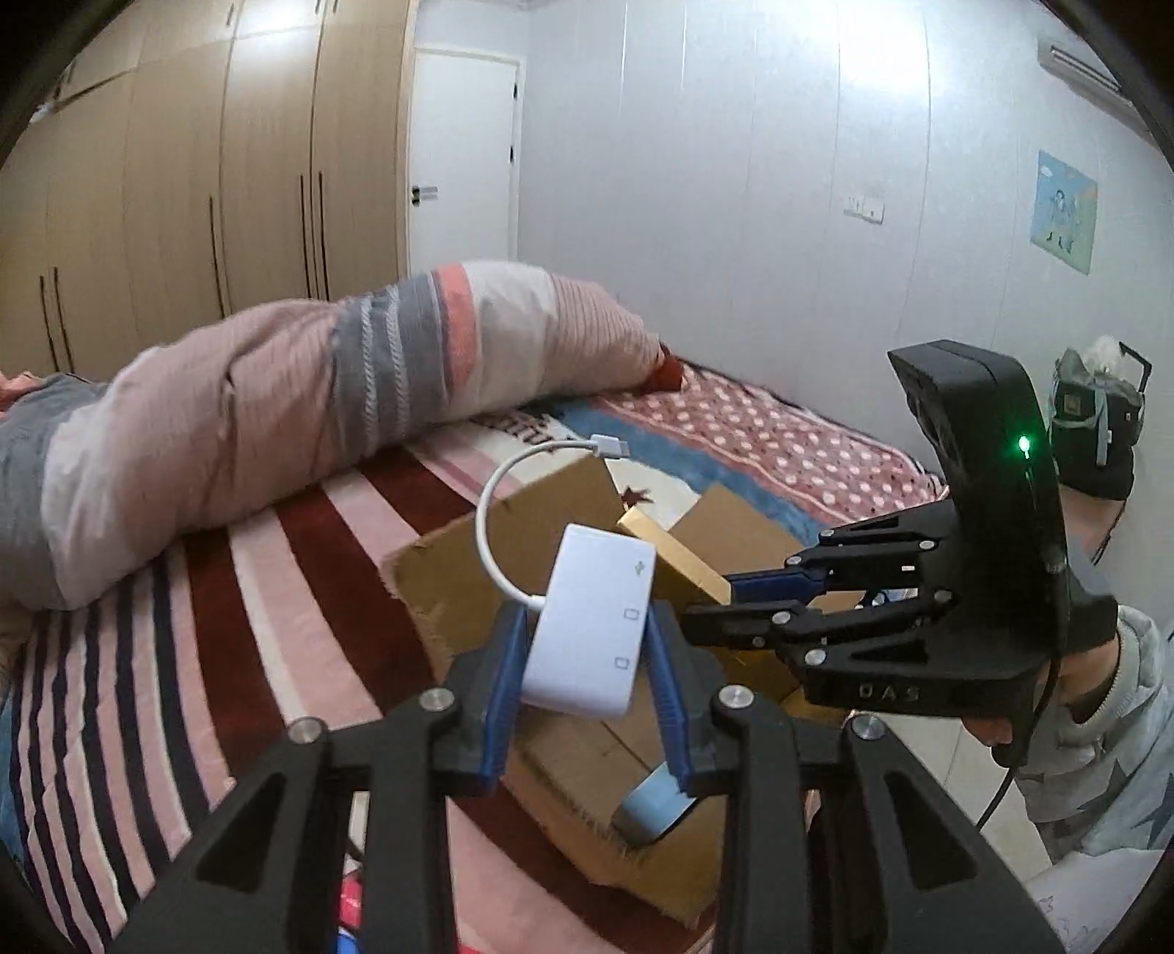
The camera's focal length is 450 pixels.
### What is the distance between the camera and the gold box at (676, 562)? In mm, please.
Depth: 187 millimetres.

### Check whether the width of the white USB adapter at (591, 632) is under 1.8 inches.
Yes

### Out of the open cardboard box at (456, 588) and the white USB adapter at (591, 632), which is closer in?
It looks like the white USB adapter is nearer.

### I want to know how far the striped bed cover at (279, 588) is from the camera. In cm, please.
It's roughly 39 centimetres from the lens.

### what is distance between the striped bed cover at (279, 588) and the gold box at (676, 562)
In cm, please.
Somewhere around 42 centimetres.

